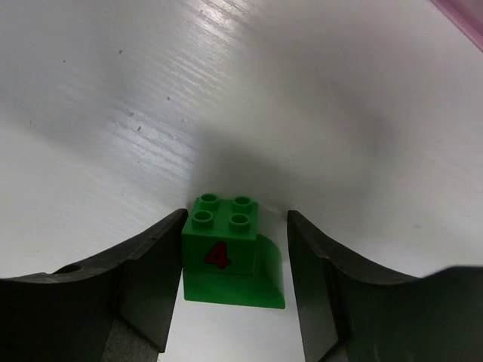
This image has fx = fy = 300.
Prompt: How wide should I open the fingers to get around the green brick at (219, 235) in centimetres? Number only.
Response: 3.0

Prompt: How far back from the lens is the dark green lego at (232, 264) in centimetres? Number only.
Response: 12.5

